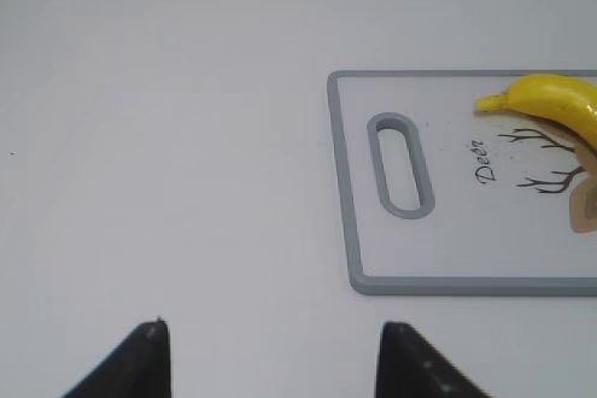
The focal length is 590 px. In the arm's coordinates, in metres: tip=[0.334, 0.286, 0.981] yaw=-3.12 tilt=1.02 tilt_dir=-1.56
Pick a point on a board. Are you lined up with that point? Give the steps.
Board: at (493, 204)
Where the gripper would land if lowered vertically: below the picture
Offset right in the picture ≈ 0.171 m
Offset up in the picture ≈ 0.223 m
Picture right, in the arm's axes = (cos(yaw), sin(yaw)) = (cos(-3.12), sin(-3.12)) = (-1.000, -0.022)
Picture up, in the arm's axes = (-sin(yaw), cos(yaw)) = (0.022, -1.000)
Move = offset right × picture right + offset up × picture up = 0.171 × (-1.000, -0.022) + 0.223 × (0.022, -1.000) = (-0.166, -0.227) m
New position = tip + move = (0.334, 0.286) + (-0.166, -0.227) = (0.168, 0.059) m
Length of the move = √((-0.166)² + (-0.227)²) = 0.281 m
Lined up (within 0.02 m)? 0.281 ≥ 0.02, so no
